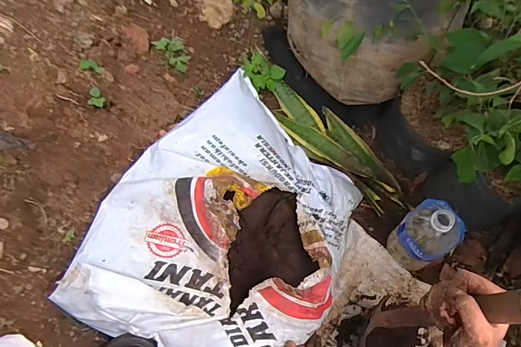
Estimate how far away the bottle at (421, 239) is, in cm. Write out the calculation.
Edge pixels: (396, 261), (454, 211)
Actual size ≈ 12.4 cm
Size in the image = √((454 - 396)² + (261 - 211)²) = 77 px
Focal length ≈ 360 px
Depth = focal length · actual size / size in the image = 360 · 12.4 / 77 = 58.0 cm
